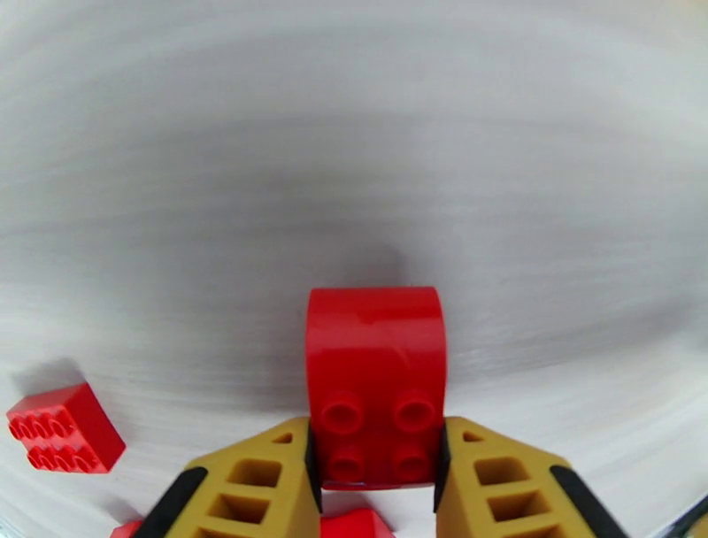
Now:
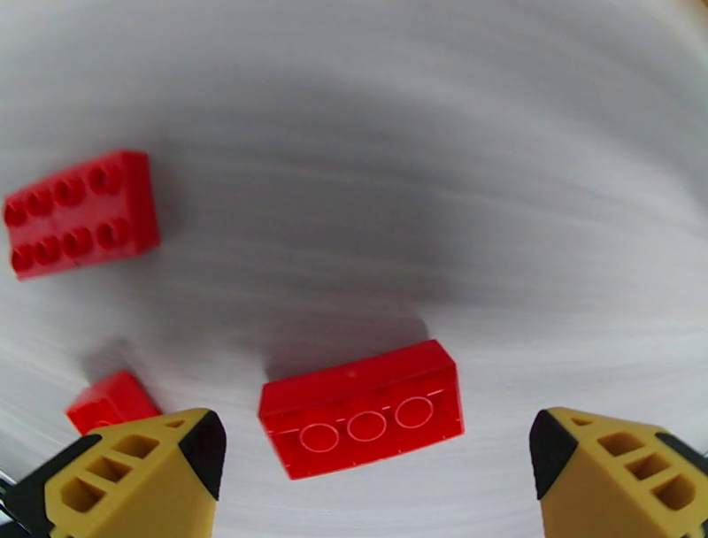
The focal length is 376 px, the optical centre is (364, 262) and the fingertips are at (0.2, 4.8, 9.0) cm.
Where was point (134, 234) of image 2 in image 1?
[98, 458]
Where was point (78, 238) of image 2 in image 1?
[63, 459]
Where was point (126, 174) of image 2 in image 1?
[74, 420]
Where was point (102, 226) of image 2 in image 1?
[75, 453]
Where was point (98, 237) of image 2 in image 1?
[76, 461]
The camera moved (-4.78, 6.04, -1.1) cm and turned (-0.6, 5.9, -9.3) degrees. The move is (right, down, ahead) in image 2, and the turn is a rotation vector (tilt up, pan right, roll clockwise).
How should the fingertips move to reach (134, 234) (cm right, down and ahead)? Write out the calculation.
Same point in image 1: (98, 458)
Lens distortion: too large to triangulate
Depth by eye ≈ 9.1 cm
Right of the camera ≈ -6.6 cm
Down from the camera ≈ -0.8 cm
From the fingertips = (right, down, depth) - fingertips = (-6.6, -0.8, 9.1) - (0.2, 4.8, 9.0) = (-6.8, -5.6, 0.1) cm
Between the fingers? no
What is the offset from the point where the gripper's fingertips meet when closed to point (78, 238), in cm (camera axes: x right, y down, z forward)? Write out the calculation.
Same point in image 1: (63, 459)
Lens distortion: too large to triangulate
Depth by eye ≈ 8.3 cm
Right of the camera ≈ -8.4 cm
Down from the camera ≈ -0.7 cm
From the fingertips = (right, down, depth) - fingertips = (-8.4, -0.7, 8.3) - (0.2, 4.8, 9.0) = (-8.6, -5.5, -0.7) cm
Between the fingers? no
